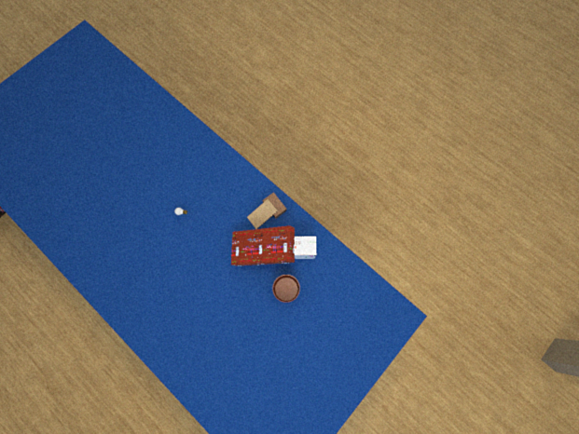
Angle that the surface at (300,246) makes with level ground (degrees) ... 0
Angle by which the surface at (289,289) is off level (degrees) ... 0
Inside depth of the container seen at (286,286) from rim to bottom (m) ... 0.033
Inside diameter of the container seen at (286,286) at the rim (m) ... 0.073
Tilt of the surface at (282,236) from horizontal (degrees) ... 25
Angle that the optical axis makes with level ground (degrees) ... 75
